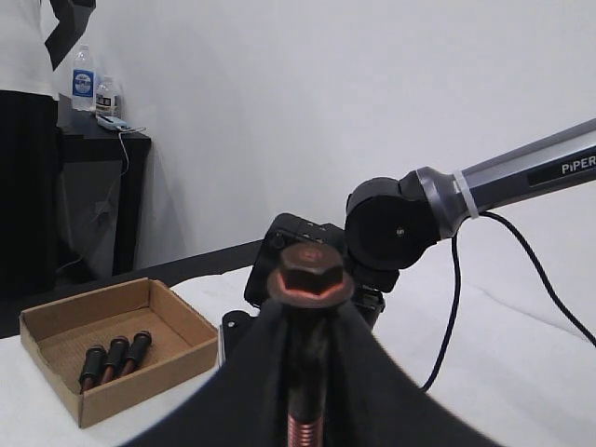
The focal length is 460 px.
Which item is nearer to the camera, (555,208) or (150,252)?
(555,208)

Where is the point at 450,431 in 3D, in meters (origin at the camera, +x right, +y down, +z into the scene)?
(0.021, 0.031, 0.064)

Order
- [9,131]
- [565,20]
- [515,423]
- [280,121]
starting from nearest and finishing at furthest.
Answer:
[515,423]
[565,20]
[9,131]
[280,121]

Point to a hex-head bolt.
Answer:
[309, 272]

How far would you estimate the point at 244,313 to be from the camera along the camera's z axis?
15.15 inches

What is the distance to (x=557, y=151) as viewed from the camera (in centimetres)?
30.7

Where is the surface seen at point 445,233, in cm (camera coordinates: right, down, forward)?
(10.6, 2.1, 33.3)

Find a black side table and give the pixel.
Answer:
[98,141]

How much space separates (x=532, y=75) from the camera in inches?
26.63

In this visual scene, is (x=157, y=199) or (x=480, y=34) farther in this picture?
(x=157, y=199)

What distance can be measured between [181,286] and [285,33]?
1.910 feet

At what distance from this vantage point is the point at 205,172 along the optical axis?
4.207 feet

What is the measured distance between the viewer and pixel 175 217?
145.0 centimetres

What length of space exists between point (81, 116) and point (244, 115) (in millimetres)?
727

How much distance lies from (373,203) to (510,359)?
451 mm

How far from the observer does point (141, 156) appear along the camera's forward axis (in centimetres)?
148.4

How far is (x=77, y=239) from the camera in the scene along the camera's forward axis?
75.03 inches

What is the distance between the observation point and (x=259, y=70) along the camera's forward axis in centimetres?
104.7

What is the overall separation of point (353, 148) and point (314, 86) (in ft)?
0.51
